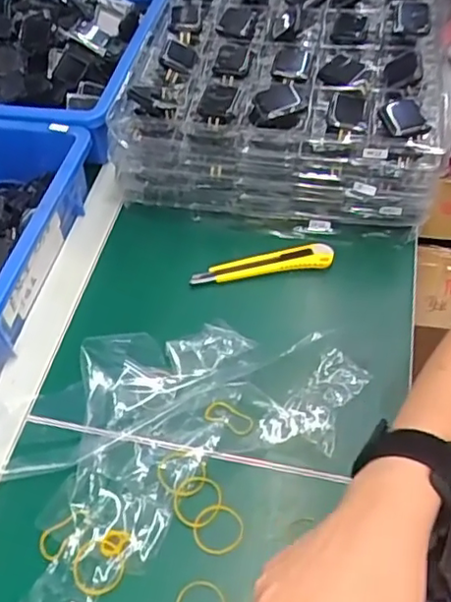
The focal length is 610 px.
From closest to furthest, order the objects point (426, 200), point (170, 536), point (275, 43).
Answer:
point (170, 536)
point (426, 200)
point (275, 43)

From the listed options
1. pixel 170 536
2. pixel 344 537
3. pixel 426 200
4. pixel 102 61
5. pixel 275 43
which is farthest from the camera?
pixel 102 61

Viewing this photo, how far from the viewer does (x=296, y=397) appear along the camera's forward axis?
0.49 meters

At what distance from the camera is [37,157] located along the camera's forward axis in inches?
25.24

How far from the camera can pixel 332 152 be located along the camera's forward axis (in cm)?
52.3

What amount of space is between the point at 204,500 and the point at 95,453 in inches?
3.45

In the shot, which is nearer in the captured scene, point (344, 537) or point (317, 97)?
point (344, 537)

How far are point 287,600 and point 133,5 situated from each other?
685 millimetres

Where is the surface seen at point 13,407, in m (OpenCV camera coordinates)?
(-0.175, 0.088, 0.502)

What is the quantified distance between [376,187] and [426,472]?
28.2 centimetres

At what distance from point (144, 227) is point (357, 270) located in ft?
0.72

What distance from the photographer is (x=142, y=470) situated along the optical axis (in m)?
0.46

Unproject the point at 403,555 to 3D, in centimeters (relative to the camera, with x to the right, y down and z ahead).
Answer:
(8.7, 12.4, 30.3)

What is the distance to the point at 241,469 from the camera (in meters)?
0.46

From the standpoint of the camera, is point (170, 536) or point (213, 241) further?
point (213, 241)

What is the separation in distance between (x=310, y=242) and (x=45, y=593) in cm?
36.3

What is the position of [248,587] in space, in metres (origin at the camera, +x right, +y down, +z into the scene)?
(0.015, 0.192, 0.415)

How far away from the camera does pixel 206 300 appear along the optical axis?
67.2 centimetres

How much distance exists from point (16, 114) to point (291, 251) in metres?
0.31

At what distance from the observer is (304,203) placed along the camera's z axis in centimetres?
56.6

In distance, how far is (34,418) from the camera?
49.7 cm

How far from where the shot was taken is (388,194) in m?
0.54

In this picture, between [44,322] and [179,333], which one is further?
[179,333]
